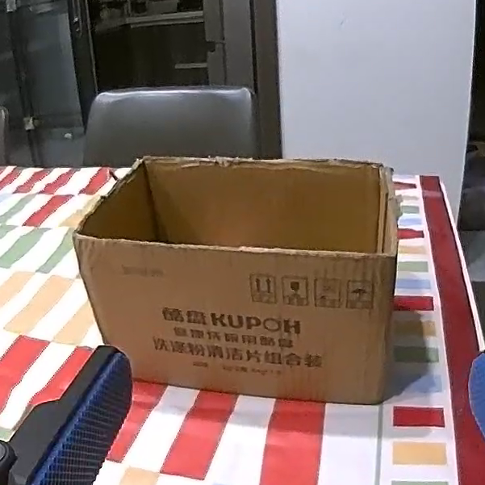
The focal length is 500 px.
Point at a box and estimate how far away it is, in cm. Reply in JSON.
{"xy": [228, 273], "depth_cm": 32.5}
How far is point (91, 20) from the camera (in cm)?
163.4
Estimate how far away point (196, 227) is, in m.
0.484
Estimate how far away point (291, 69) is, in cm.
149.0
